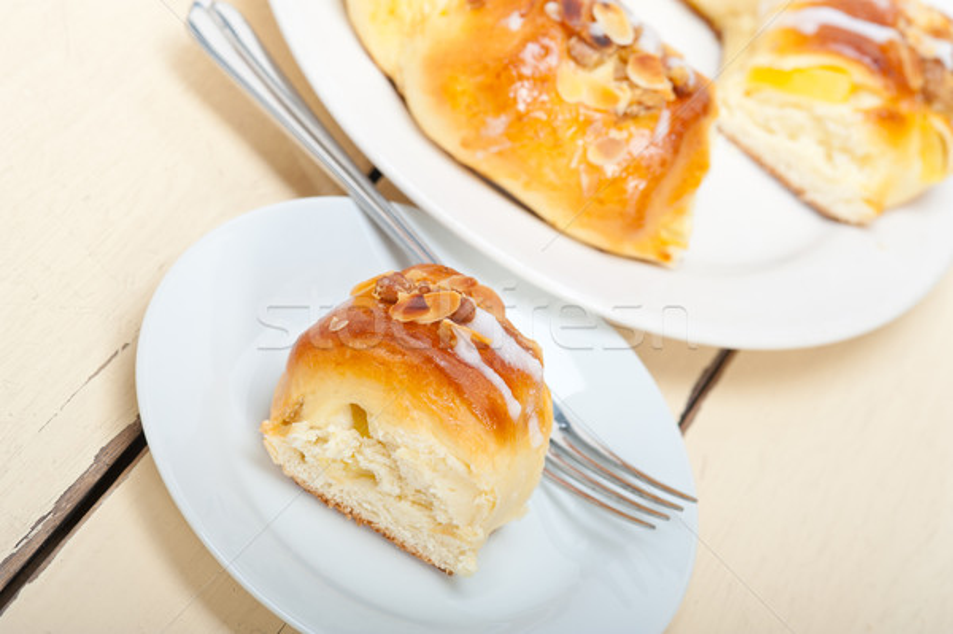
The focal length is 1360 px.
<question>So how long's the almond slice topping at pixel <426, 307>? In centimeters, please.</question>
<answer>Roughly 1.7 cm.</answer>
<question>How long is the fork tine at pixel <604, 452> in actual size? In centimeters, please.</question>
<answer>Roughly 4.6 cm.</answer>
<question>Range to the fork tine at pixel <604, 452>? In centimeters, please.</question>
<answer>Roughly 37.7 cm.</answer>
